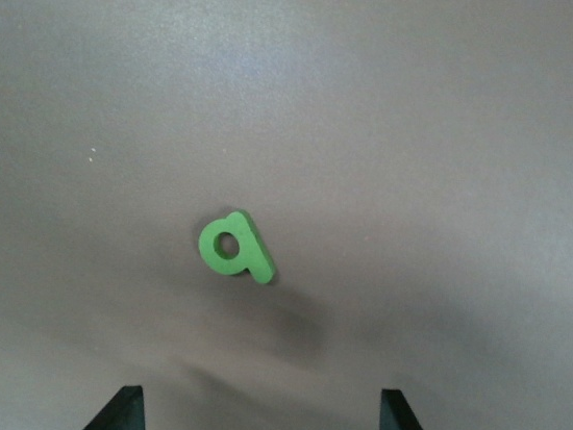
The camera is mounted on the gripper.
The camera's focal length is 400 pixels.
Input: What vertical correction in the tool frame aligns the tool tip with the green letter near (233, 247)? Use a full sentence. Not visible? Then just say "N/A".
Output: In the gripper frame, the vertical correction needed to align with the green letter near (233, 247) is 2.4 in up.
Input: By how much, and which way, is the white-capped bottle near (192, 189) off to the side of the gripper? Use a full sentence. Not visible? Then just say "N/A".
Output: N/A
